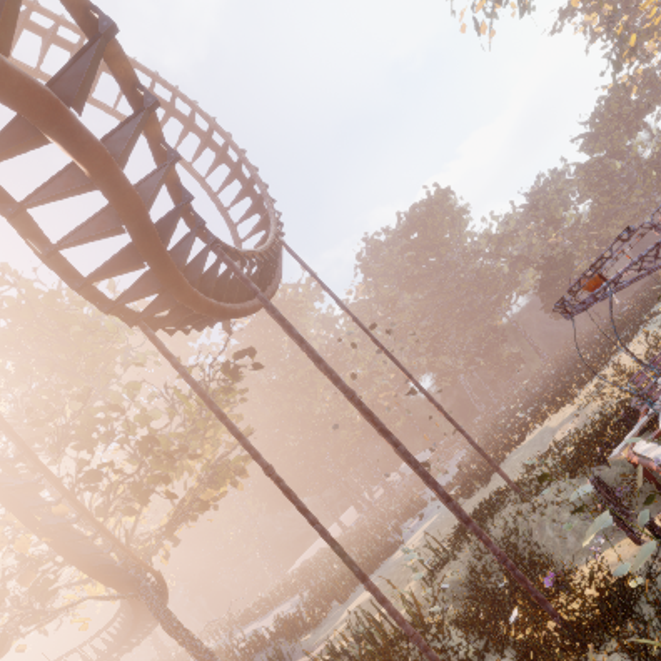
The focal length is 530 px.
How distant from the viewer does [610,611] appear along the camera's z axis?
7351 millimetres

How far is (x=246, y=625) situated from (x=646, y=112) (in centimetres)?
6178

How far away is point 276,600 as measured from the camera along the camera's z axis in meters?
46.6

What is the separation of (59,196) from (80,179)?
318 millimetres

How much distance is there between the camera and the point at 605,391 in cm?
2034

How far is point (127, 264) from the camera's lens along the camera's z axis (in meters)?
8.50

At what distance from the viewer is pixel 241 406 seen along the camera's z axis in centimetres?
6880

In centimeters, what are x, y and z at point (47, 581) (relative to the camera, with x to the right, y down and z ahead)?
(-907, 825, 1781)

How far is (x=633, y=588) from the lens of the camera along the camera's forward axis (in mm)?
7651

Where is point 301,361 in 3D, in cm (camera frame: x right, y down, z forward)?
(-377, 482, 7779)

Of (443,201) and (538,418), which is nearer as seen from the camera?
(538,418)

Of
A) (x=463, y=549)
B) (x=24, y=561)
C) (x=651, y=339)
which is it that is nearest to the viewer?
(x=463, y=549)

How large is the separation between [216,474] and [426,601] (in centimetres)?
1329

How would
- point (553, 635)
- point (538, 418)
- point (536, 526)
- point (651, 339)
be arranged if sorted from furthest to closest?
point (538, 418) > point (651, 339) > point (536, 526) > point (553, 635)

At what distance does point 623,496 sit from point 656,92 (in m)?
57.1

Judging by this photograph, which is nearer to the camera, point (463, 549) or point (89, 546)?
point (463, 549)

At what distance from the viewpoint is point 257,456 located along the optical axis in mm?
10057

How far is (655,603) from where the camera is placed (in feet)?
22.8

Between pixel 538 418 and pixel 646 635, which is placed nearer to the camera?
pixel 646 635

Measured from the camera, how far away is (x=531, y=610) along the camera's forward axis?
10.5 metres

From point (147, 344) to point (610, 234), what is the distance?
5882cm

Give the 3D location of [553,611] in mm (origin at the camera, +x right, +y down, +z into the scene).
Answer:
(3852, 4868, 8364)

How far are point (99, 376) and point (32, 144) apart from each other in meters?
19.1
